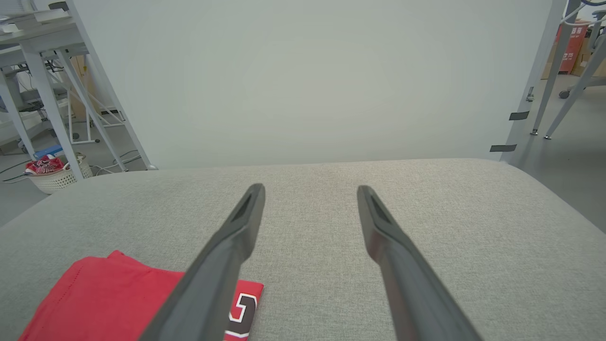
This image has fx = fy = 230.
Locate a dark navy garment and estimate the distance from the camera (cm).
not visible
I'd like the distance from the camera to the surface at [325, 55]. I need it in cm.
58.9 centimetres
What's the distance to the surface at [106, 64] from the camera position? I need it in cm.
69.9 centimetres
How far does the camera sit from the white basket? I need it in cm.
123.6 centimetres
